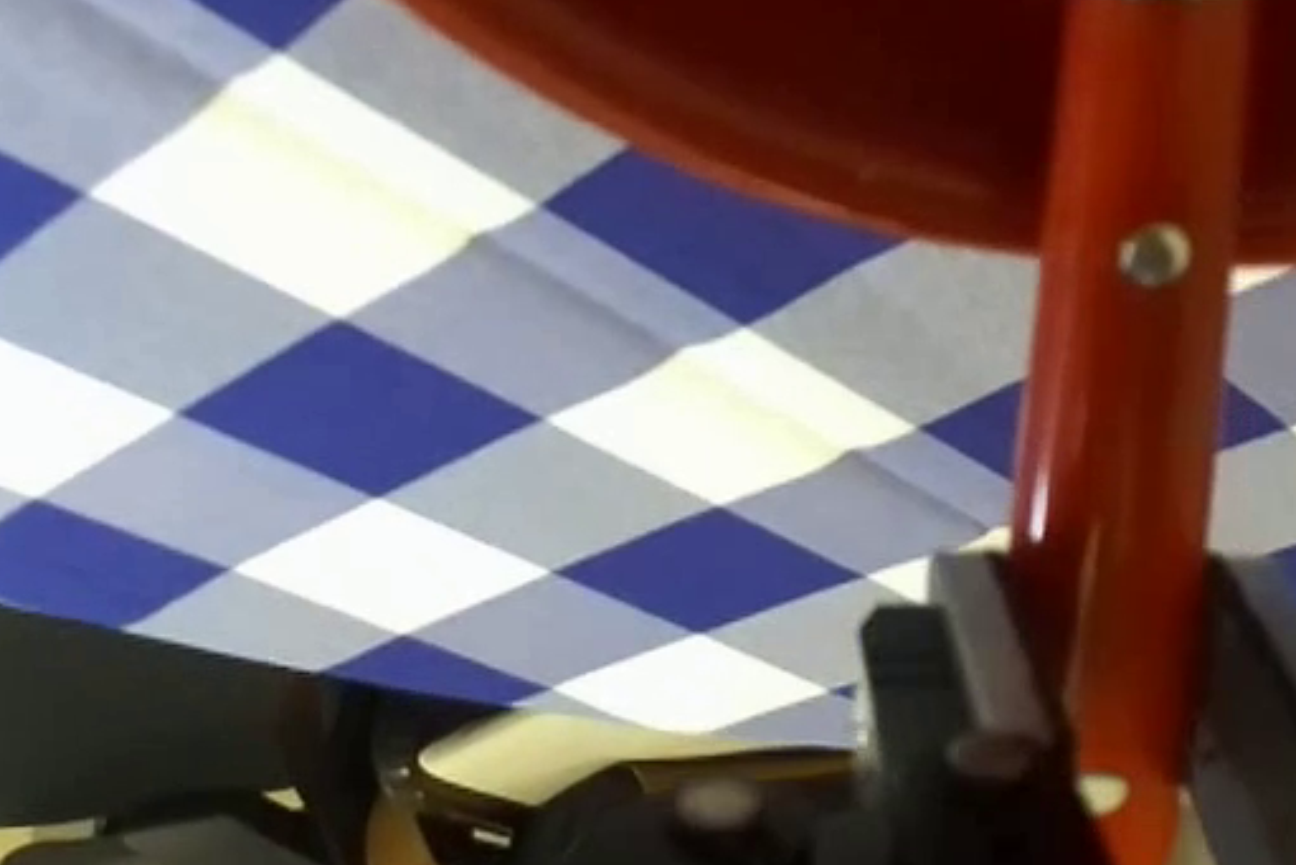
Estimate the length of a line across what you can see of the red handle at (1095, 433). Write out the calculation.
Real size ≈ 1.6 cm
Edges: (1021, 427), (1216, 445)
Size in pixels = √((1216 - 1021)² + (445 - 427)²) = 196 px
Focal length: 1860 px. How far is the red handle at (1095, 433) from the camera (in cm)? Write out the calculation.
Depth = focal length × real size / size in pixels = 1860 × 1.6 / 196 = 15.2 cm
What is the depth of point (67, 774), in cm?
116.7
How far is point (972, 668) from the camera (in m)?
0.146
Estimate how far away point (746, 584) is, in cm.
35.8
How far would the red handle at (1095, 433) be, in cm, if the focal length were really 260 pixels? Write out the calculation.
Depth = focal length × real size / size in pixels = 260 × 1.6 / 196 = 2.1 cm
